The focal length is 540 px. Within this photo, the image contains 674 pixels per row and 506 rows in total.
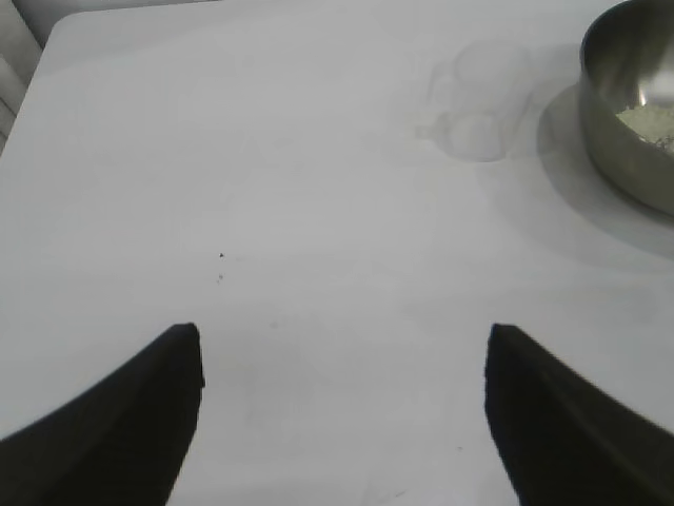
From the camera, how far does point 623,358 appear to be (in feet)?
1.173

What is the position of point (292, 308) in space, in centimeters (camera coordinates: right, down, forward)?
(-3.6, 4.9, 38.2)

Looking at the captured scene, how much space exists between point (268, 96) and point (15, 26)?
330 millimetres

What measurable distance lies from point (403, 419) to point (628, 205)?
0.825 ft

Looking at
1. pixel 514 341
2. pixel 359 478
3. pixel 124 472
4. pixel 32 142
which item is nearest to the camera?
pixel 124 472

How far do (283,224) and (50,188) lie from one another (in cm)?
19.8

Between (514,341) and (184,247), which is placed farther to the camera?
(184,247)

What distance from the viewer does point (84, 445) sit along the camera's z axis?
0.243ft

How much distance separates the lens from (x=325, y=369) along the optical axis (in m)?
0.356

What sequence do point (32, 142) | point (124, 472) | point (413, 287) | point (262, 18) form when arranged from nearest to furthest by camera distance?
point (124, 472), point (413, 287), point (32, 142), point (262, 18)

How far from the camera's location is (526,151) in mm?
467

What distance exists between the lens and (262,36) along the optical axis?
0.562 m

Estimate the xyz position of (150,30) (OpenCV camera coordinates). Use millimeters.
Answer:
(-202, -217, 571)

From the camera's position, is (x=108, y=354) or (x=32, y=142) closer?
(x=108, y=354)

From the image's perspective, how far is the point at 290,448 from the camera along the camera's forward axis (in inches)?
12.89

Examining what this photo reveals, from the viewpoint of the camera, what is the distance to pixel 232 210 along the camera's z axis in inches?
17.05

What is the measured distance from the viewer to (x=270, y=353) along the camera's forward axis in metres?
0.363

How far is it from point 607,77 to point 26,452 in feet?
1.702

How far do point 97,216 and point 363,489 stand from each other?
0.942 feet

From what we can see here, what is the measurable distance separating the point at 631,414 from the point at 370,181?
37.1cm

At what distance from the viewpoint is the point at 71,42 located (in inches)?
22.01

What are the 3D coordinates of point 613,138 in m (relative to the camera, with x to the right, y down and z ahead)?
(0.189, -0.070, 0.383)

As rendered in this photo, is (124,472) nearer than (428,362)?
Yes
